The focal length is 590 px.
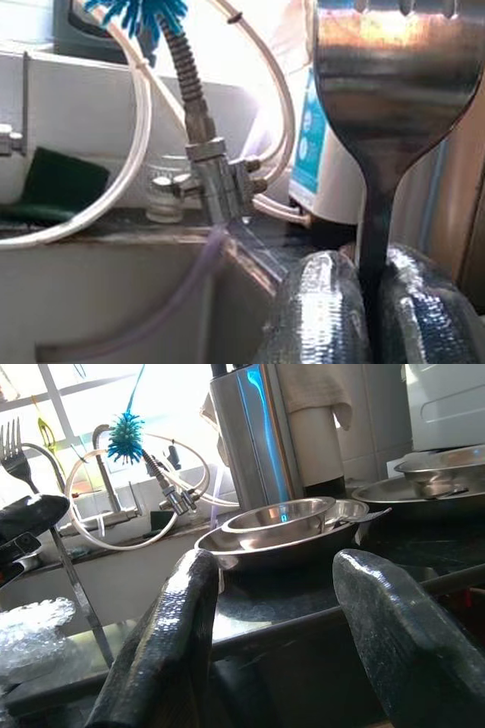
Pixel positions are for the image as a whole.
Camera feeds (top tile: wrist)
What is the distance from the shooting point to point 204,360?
53.3cm

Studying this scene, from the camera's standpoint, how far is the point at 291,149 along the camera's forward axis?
1.406 ft

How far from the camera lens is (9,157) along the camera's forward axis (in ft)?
1.638

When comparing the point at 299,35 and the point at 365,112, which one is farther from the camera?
the point at 299,35

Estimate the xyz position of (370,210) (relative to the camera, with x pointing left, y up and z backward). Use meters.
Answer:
(-0.022, -0.005, -0.099)

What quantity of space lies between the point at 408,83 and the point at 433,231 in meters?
0.297

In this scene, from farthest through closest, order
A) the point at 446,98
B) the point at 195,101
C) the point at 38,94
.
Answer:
the point at 38,94, the point at 195,101, the point at 446,98

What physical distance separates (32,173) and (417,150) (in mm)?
464

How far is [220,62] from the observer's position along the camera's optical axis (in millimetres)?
578

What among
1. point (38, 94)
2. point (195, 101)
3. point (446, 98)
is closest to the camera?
point (446, 98)

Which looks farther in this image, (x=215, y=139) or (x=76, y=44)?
(x=76, y=44)

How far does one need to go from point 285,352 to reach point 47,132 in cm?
48.0

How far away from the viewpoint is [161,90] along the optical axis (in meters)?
0.470

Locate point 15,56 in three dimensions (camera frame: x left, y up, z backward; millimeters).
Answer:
(170, 94, -467)

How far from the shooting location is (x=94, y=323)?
500mm

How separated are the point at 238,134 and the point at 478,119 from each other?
0.251 meters

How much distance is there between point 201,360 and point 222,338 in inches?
2.30

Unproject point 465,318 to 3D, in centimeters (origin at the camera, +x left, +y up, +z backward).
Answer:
(-2.8, -1.7, -6.9)

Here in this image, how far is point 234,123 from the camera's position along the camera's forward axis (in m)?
0.555

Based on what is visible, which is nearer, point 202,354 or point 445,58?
point 445,58

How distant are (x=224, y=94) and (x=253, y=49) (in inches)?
4.90

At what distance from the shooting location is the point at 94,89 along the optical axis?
517 millimetres

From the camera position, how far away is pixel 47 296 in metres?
0.483
